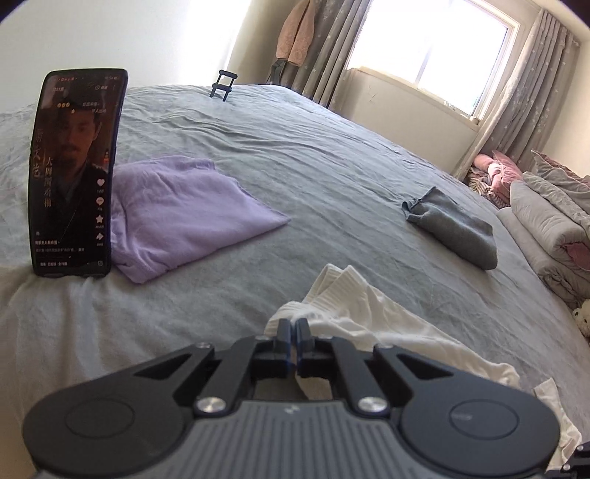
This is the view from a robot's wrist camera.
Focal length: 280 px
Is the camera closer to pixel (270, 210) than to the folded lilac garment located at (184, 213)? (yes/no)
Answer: no
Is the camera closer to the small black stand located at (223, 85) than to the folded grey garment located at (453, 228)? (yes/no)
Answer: no
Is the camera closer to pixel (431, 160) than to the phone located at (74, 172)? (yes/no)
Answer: no
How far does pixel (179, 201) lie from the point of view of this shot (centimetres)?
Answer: ~26.8 centimetres
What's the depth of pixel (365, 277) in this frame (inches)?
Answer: ~12.0 inches
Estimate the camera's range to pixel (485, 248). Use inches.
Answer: ~17.8 inches
